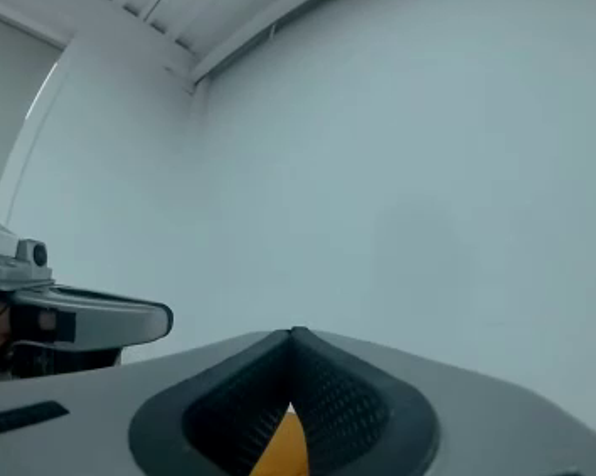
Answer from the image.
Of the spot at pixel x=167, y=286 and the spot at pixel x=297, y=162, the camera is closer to the spot at pixel x=297, y=162.
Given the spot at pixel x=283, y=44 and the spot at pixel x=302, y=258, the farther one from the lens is the spot at pixel x=283, y=44.
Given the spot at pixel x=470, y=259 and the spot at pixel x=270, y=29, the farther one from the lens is the spot at pixel x=270, y=29.
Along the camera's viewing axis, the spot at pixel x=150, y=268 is 144 centimetres out.
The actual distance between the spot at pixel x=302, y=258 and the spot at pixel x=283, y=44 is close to 128 centimetres.
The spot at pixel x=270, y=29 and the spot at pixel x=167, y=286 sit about 178 centimetres from each other.
